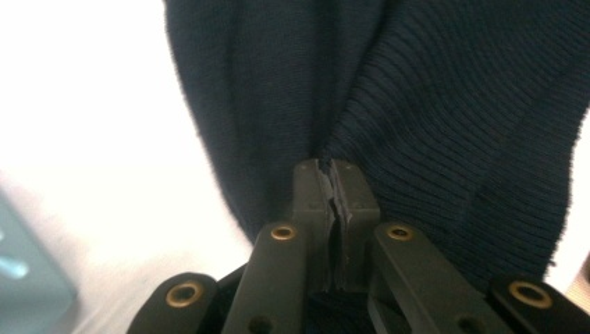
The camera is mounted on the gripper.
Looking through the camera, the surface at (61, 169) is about 5.0 inches away.
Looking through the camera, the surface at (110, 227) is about 4.8 inches away.
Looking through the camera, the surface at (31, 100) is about 5.4 inches away.
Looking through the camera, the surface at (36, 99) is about 5.4 inches away.
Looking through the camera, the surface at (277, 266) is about 2.5 inches away.
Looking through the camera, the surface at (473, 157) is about 5.5 inches away.
